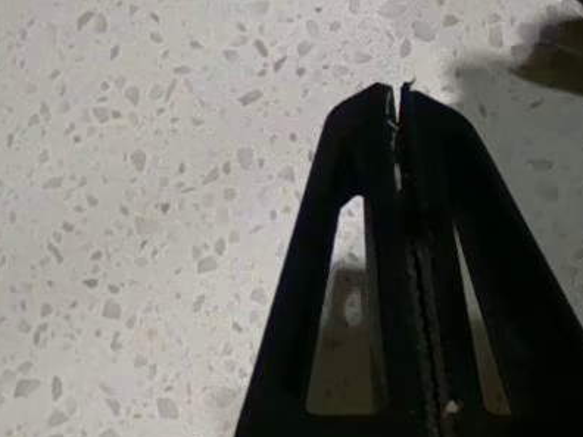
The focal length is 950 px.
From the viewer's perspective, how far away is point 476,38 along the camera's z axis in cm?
20.4

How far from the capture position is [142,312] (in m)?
0.233

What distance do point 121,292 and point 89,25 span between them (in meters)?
0.068

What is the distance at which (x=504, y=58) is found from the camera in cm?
20.2

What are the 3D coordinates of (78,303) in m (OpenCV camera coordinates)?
(-0.053, 0.021, 0.240)

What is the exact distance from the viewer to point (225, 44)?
226mm

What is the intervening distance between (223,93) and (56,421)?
0.092 m

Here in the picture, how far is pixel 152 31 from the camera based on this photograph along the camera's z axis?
233 millimetres

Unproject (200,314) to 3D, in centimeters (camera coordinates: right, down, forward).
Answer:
(-2.2, 2.2, 22.8)

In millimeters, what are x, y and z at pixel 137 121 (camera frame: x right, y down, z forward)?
(-38, -24, 234)

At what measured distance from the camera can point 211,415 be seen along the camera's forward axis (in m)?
0.226

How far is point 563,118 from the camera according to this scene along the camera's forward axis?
0.648 ft

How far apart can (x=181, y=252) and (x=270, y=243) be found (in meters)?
0.023

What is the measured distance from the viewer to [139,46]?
9.23 inches

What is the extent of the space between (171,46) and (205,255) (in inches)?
2.04

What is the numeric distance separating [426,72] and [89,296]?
0.100m

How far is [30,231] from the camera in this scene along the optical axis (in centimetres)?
24.5
